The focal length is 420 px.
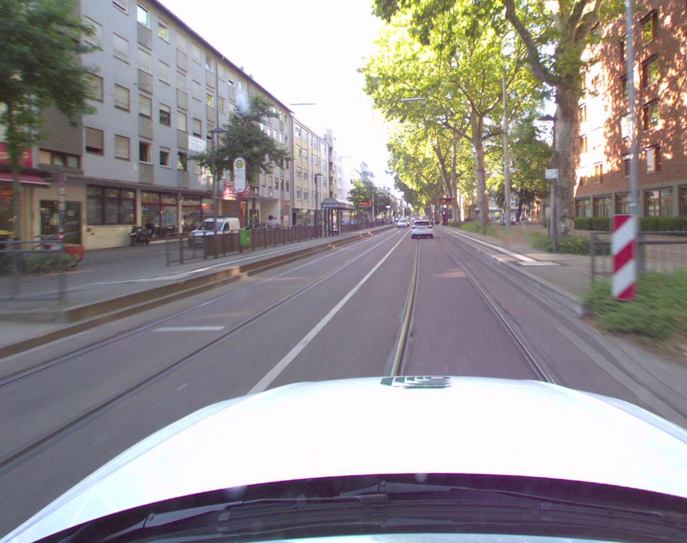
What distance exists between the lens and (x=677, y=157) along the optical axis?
23088 mm

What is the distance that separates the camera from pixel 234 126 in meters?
29.2

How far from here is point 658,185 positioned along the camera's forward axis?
2545cm

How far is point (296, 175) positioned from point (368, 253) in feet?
131

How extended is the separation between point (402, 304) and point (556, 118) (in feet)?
38.3

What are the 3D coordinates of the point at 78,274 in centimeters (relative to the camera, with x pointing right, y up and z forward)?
(-747, 4, 1376)

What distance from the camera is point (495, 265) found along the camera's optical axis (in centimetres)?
1136

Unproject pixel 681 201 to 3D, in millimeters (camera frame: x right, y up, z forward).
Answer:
(21116, 4134, 23242)

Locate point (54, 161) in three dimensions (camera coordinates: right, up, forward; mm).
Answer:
(-13062, 5185, 21435)

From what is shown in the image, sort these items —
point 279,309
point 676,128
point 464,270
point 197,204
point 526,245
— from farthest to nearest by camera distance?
point 197,204 → point 676,128 → point 526,245 → point 464,270 → point 279,309

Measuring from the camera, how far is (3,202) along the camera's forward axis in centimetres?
1959

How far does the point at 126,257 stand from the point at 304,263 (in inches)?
354

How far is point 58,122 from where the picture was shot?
21.1 m

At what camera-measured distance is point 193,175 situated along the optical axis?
3264 centimetres

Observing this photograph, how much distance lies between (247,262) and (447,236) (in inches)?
789

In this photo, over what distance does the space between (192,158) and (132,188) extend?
4017 mm

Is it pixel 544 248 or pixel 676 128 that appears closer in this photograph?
pixel 544 248

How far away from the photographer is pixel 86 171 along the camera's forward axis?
23.0 metres

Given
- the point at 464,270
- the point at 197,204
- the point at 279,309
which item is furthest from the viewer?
the point at 197,204

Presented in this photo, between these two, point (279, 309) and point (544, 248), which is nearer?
point (279, 309)

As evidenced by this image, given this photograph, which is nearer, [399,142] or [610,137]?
[610,137]

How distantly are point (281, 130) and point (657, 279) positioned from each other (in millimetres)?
49906

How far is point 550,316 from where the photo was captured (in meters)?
5.94
